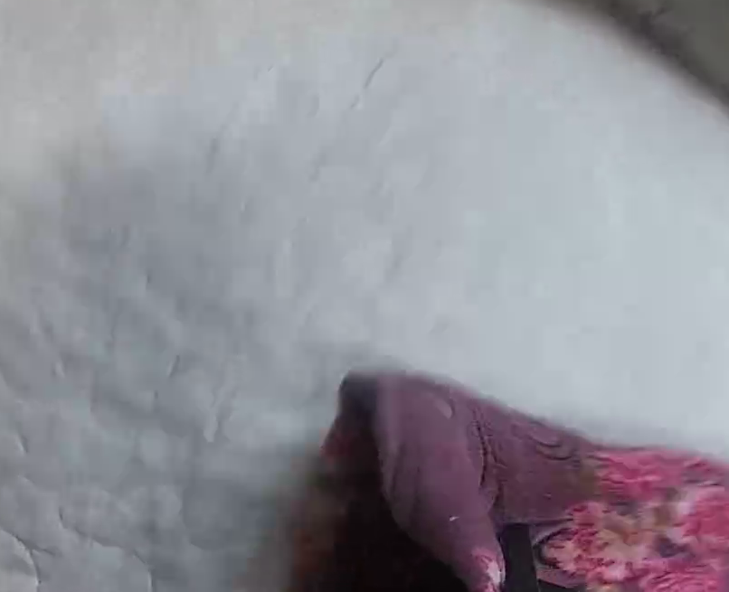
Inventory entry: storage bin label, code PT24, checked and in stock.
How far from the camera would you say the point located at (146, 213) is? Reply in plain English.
The depth of the point located at (146, 213) is 15.6 cm.

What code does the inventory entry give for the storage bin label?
The code given is PT24.

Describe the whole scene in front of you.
A pale, whitish-grey surface with creases and dents fills most of the view. At the lower right is a folded piece of purple fabric with a pink floral pattern, with a dark shadowed area beside it. The picture is somewhat blurry, and a darker grey-brown area shows in the top right corner.

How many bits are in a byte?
Eight bits

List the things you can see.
Purple floral fabric, pale creased surface

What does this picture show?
It shows a blurry close view of purple fabric with pink flowers against a pale, creased surface.

